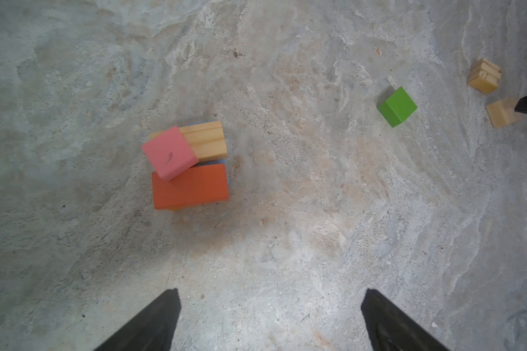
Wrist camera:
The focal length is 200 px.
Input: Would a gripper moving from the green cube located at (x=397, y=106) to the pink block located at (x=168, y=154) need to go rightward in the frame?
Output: No
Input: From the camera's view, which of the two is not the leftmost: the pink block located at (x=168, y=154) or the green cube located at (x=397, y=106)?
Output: The green cube
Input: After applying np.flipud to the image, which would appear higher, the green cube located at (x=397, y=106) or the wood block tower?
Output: The wood block tower
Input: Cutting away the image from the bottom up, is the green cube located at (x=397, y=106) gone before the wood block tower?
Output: No
